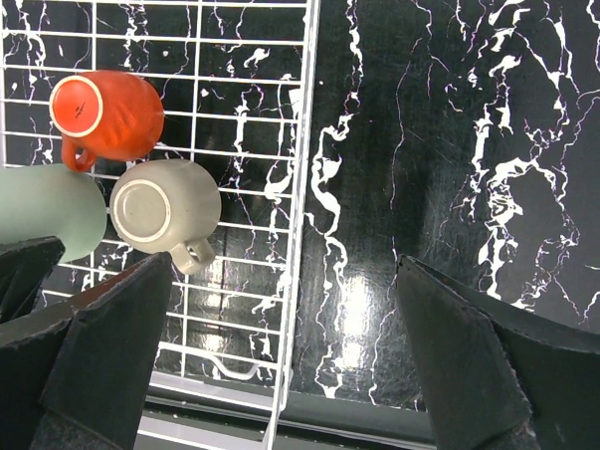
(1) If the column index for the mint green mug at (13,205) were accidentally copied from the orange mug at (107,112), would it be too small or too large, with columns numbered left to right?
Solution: too large
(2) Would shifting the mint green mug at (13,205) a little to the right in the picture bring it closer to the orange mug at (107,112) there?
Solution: yes
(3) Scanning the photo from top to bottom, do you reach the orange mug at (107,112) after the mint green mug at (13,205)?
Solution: no
